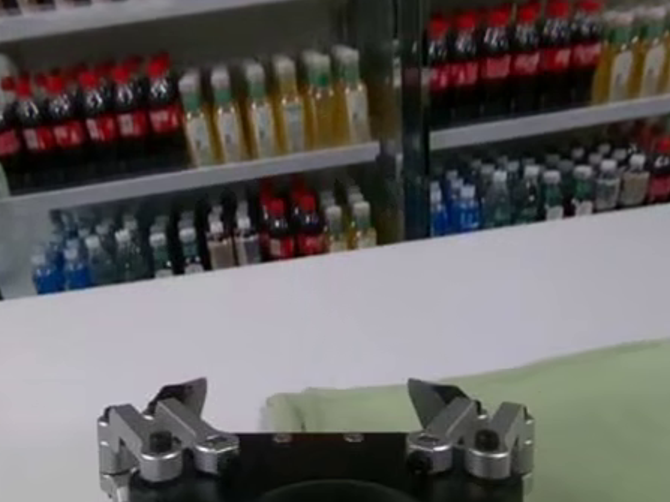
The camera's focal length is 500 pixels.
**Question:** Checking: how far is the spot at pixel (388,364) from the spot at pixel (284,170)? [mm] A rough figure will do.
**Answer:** 871 millimetres

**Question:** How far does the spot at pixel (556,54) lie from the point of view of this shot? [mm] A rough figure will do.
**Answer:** 1201 millimetres

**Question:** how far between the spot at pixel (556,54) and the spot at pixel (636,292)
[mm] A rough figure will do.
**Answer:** 986 millimetres

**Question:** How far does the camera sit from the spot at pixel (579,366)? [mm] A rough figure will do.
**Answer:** 317 millimetres

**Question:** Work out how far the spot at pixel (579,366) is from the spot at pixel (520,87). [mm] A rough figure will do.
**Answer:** 1048 millimetres

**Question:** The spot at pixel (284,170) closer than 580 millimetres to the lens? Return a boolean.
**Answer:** False

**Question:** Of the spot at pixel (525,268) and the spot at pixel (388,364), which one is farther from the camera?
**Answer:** The spot at pixel (525,268)

